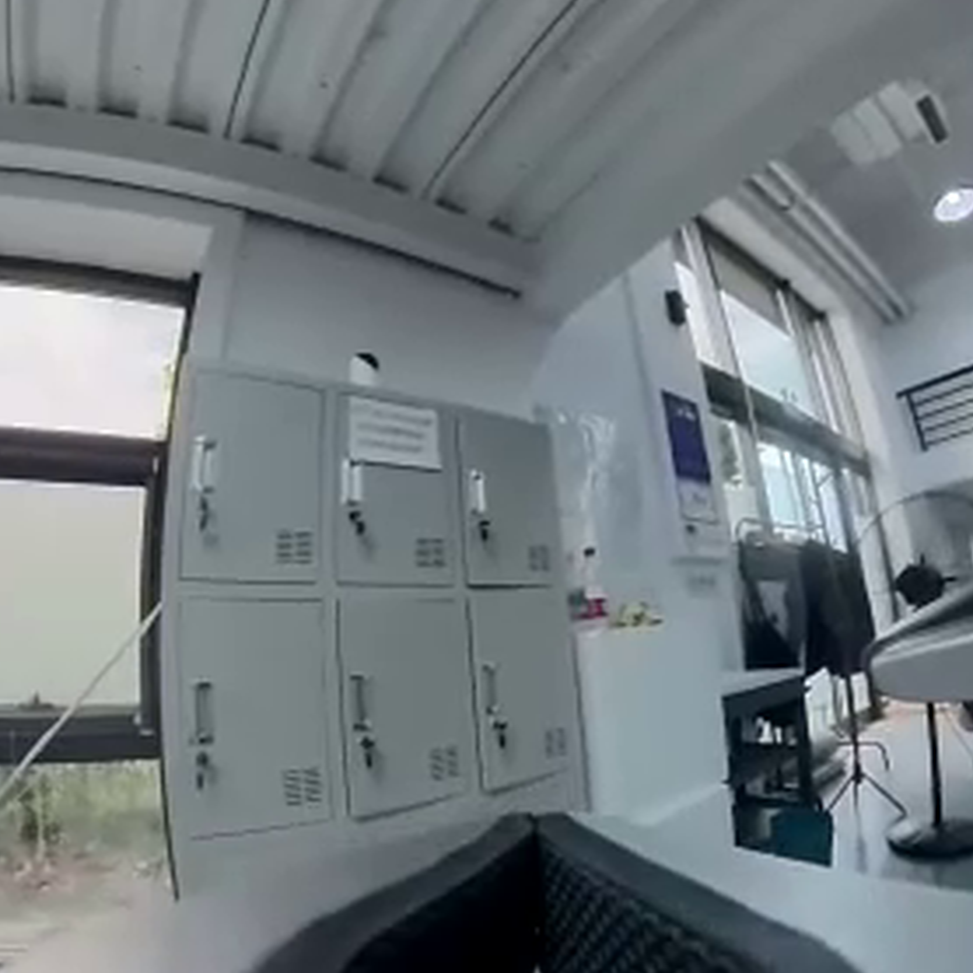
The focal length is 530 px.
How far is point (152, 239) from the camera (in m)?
1.366
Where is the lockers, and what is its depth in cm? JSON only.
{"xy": [362, 652], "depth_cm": 101.2}
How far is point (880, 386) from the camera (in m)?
5.582
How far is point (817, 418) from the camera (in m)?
4.704
